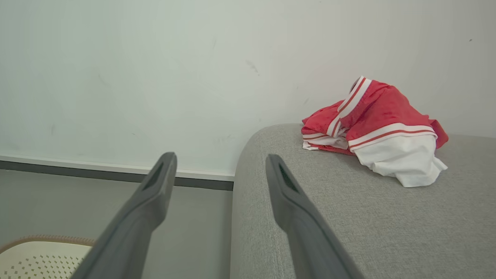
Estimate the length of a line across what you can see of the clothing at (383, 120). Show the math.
Actual size ≈ 11.9 cm
Opposite edges: (366, 166), (396, 87)
Size in pixels = √((396 - 366)² + (166 - 87)²) = 85 px
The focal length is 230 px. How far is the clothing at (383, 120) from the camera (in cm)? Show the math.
Distance = focal length · actual size / size in pixels = 230 · 11.9 / 85 = 32.2 cm
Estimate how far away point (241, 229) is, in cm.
34.6
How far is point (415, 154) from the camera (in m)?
0.295
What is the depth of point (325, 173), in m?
0.341
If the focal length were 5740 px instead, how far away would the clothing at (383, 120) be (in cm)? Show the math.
Distance = focal length · actual size / size in pixels = 5740 · 11.9 / 85 = 803.6 cm
